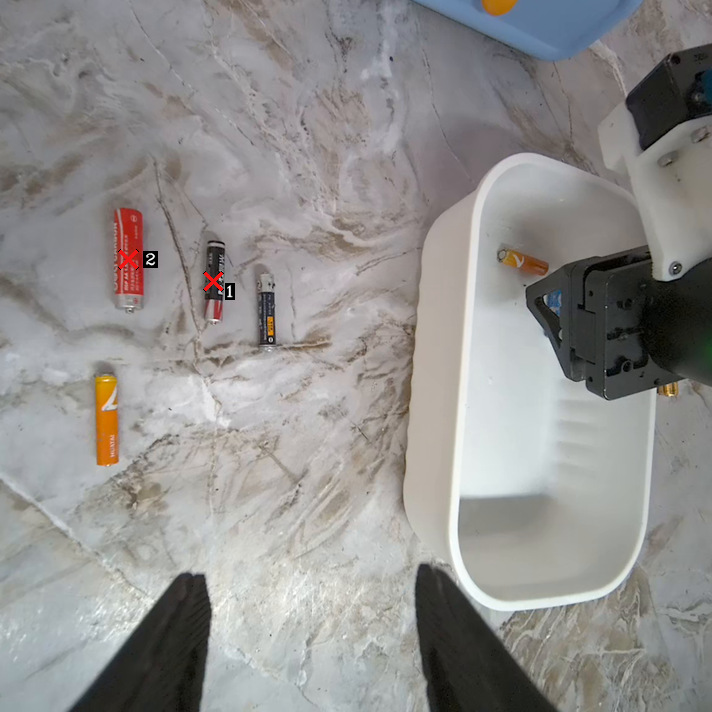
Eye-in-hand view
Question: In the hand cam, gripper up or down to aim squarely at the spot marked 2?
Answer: up

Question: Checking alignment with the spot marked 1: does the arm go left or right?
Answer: left

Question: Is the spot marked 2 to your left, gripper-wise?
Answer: yes

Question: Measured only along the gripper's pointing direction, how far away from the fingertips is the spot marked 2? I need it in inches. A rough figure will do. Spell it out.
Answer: six inches

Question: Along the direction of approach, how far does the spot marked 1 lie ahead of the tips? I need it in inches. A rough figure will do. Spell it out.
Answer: six inches

